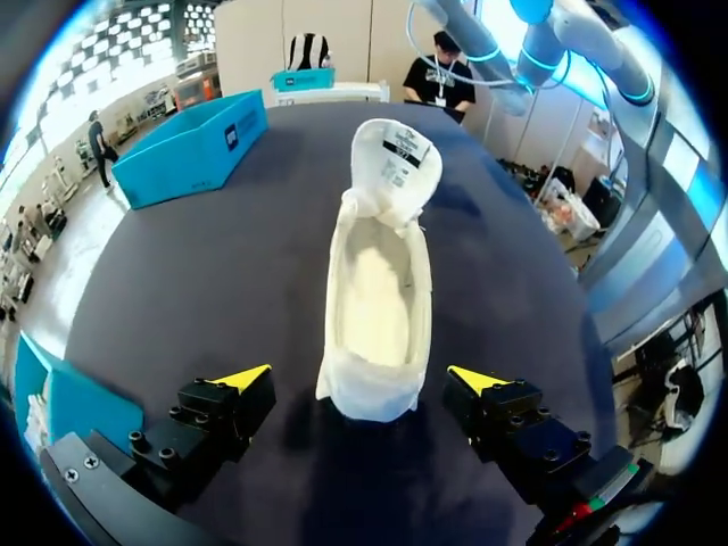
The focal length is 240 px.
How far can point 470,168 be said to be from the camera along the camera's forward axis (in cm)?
46.5

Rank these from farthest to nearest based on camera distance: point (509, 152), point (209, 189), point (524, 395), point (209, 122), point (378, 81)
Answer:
point (509, 152)
point (378, 81)
point (209, 189)
point (209, 122)
point (524, 395)

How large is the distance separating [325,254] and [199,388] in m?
0.25

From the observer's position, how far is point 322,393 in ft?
0.65

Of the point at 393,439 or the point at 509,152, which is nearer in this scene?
the point at 393,439

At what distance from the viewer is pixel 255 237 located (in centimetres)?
31.7

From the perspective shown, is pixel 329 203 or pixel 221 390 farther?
pixel 329 203

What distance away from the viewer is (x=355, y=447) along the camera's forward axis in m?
0.18

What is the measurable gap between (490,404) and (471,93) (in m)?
2.04

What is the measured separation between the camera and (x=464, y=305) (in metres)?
0.26

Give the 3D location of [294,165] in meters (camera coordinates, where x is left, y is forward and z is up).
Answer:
(0.138, 0.437, 0.230)

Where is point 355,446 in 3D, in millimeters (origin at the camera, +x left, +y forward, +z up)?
(6, 176, -149)

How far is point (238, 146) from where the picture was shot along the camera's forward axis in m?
0.43

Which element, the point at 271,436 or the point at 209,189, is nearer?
the point at 271,436

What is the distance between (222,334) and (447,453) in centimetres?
26.3

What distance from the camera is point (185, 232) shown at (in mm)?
324

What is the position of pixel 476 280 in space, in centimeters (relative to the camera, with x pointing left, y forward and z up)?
(-14.6, 28.4, -0.2)

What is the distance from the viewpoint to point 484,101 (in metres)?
1.49

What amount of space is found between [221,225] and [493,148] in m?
2.61

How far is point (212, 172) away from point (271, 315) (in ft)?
1.07

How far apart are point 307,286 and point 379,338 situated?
0.341ft

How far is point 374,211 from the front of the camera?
21.1cm

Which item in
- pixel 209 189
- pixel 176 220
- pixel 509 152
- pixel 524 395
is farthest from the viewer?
pixel 509 152
